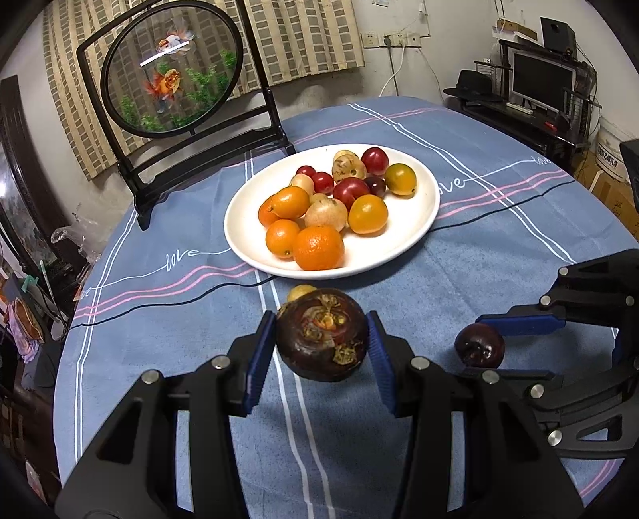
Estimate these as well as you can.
please estimate depth for the blue tablecloth near [180, 319]
(in cm) Answer in JSON.
Answer: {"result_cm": 23}
How far away does the white plate near [415, 240] sit from the point where this was shot in cm? Answer in JSON.
Answer: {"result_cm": 20}
Please determine how far apart the white plate near [415, 240] and the dark brown mangosteen near [322, 334] are. (in cm) Answer in JSON.
Answer: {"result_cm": 14}
If I'm looking through this camera, how far away is the dark brown mangosteen near [322, 334] in cm? Answer in JSON.
Answer: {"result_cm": 10}
Give the depth of the spot at pixel [292, 400] relative to the camera. (in cm) Answer in JSON.
Answer: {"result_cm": 16}
Looking at this photo, is the spot at pixel [382, 365] farther from the camera than the spot at pixel [404, 316]? Answer in JSON.
Answer: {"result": false}
In this picture, how far from the camera is the spot at pixel [260, 364] in cm? Answer in JSON.
Answer: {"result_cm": 8}
Range to the spot at pixel [493, 222] in cm? Answer in JSON.
Answer: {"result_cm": 23}
